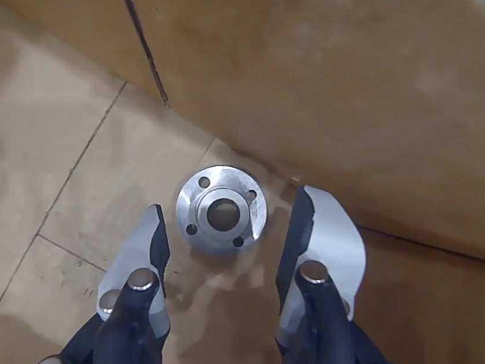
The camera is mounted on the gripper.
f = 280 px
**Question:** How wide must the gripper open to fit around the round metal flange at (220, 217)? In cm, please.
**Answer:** 5.4 centimetres

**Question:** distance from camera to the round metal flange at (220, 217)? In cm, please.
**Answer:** 16.7 centimetres

